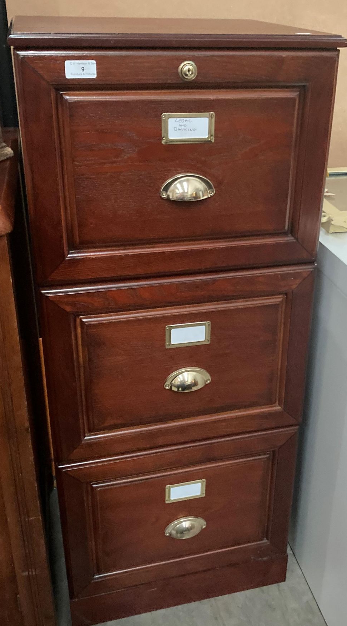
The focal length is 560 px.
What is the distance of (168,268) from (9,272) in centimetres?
24

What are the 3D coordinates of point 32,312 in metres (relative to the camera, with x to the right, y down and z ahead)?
(-0.31, 0.00, 1.22)

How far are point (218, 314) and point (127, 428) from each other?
0.84 ft

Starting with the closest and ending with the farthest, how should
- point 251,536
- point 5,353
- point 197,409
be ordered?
point 5,353 < point 197,409 < point 251,536

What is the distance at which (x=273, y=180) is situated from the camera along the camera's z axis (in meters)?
0.87

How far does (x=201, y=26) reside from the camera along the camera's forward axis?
918 millimetres

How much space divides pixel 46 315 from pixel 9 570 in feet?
1.52

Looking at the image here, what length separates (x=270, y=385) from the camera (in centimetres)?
103

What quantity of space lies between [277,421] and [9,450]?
0.50 m

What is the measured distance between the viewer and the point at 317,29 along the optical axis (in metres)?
1.26

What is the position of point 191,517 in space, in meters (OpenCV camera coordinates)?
(0.04, 0.41, 1.11)

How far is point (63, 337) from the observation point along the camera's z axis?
0.88 metres

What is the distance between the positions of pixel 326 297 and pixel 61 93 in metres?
0.59

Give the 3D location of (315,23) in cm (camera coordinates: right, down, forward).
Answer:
(32, -64, 126)

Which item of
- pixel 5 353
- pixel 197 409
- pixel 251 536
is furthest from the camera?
pixel 251 536

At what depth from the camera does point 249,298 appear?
949 millimetres

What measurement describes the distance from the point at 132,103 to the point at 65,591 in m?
1.03

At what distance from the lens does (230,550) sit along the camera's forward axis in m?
1.18

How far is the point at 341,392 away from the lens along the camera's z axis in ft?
3.38

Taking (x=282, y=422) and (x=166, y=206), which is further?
(x=282, y=422)

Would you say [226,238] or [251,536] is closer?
[226,238]

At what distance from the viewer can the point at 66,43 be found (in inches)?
28.1

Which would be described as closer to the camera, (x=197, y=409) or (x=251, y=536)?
(x=197, y=409)
